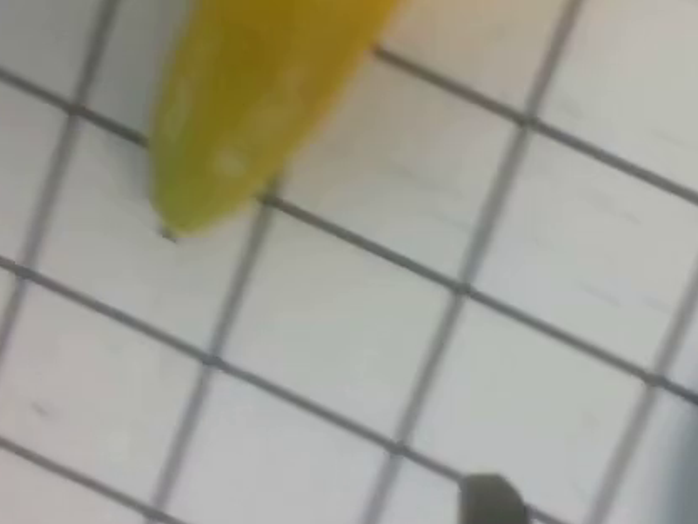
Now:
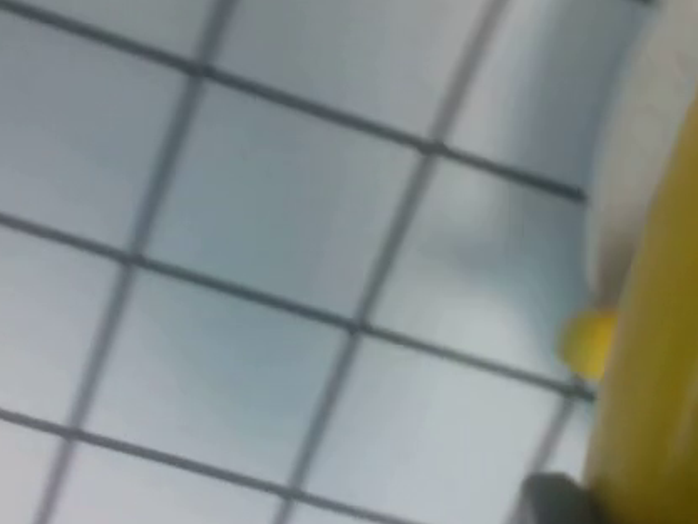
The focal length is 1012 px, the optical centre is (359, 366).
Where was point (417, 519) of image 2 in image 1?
out of view
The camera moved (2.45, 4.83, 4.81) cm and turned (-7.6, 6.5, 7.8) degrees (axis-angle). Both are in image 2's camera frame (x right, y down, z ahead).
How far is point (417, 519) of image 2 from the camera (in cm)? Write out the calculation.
Same point in image 1: out of view, so can't triangulate
Depth by eye ~ 22.5 cm
